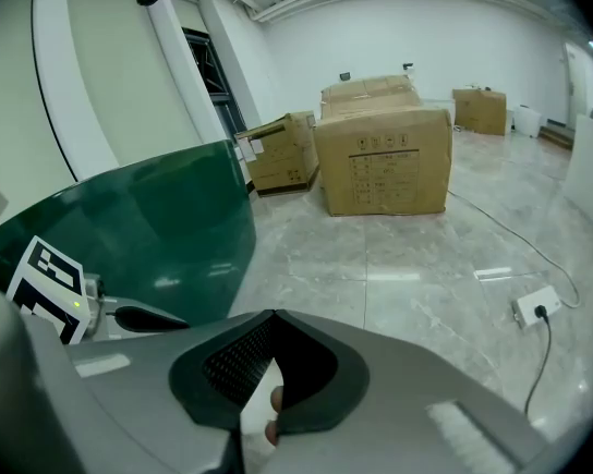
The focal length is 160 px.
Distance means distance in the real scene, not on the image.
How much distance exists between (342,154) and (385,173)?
0.189 metres

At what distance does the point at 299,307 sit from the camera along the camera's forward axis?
1.669 feet

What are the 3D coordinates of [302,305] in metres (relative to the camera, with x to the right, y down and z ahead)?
(0.022, 0.221, 0.511)

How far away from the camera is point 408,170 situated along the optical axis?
56.3cm

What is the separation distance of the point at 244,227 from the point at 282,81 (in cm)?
289.8

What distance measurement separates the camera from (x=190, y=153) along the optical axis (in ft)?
1.137

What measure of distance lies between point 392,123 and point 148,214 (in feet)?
2.514

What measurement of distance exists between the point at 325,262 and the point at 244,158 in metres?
0.960

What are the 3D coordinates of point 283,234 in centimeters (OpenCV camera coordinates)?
(-6.3, -1.1, 83.2)

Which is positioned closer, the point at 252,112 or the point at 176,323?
the point at 176,323

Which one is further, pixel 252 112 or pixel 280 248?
pixel 252 112

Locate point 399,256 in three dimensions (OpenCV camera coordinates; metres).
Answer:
(0.371, 0.072, 0.550)

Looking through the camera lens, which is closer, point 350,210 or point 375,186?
point 375,186

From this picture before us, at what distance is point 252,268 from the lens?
697 mm

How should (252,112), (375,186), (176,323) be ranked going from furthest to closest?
(252,112)
(375,186)
(176,323)

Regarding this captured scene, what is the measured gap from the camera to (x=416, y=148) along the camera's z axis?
1.636 ft

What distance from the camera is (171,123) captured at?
84.3 centimetres

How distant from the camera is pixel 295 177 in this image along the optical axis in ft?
3.627

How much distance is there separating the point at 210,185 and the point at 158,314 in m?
0.398

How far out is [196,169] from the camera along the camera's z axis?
14.87 inches

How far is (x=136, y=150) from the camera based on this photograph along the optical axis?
2.158 feet

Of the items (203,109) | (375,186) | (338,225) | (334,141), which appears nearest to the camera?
(334,141)

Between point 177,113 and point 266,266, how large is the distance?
4.312 feet
